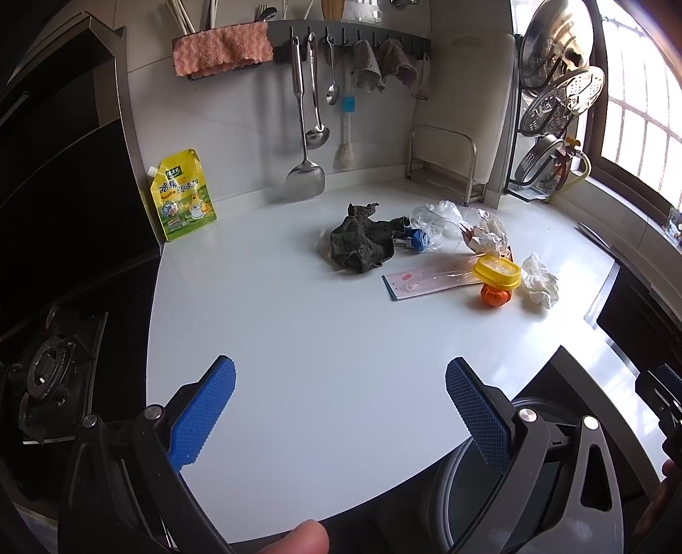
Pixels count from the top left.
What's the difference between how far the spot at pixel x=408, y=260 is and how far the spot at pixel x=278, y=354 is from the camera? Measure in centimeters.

approximately 12cm

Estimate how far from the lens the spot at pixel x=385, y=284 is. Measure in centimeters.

approximately 35cm

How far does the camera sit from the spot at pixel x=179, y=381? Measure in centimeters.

approximately 24cm

